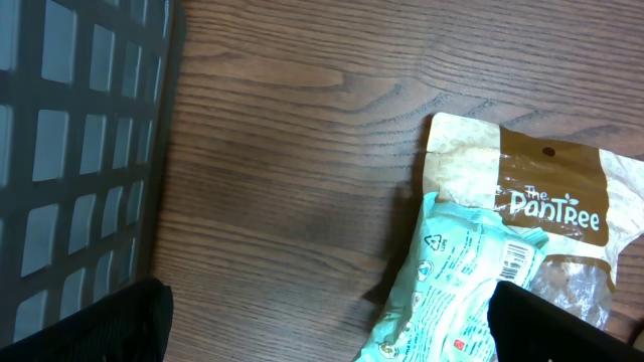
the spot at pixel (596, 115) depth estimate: 216 millimetres
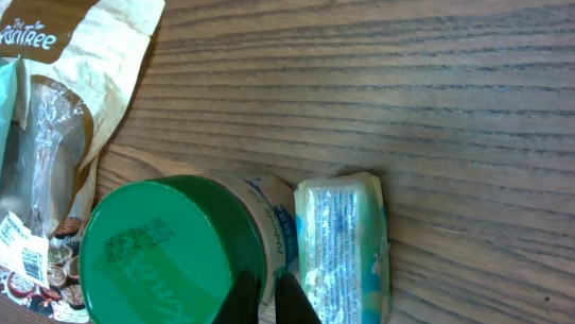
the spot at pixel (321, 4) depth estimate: 178 millimetres
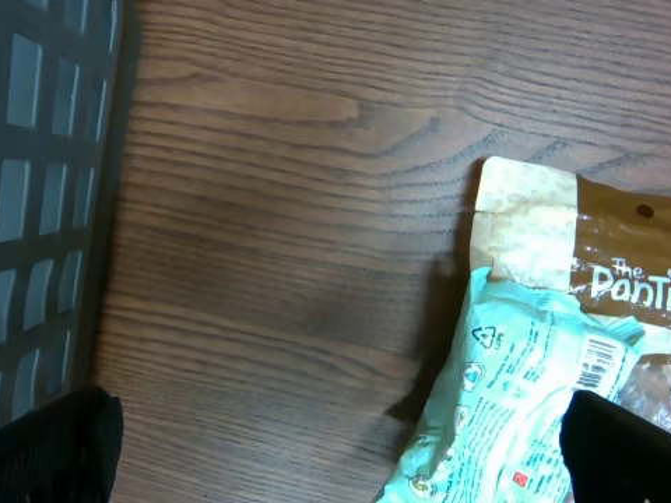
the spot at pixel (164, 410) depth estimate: 249 millimetres
